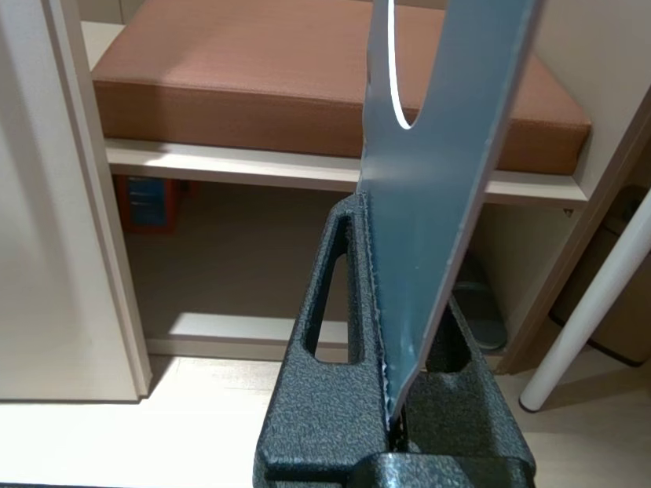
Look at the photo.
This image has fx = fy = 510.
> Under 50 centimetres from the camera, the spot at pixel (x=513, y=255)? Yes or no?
no
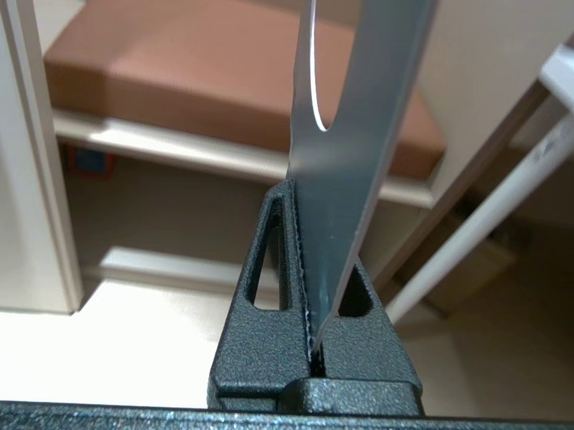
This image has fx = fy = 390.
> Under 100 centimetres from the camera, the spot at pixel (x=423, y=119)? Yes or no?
yes
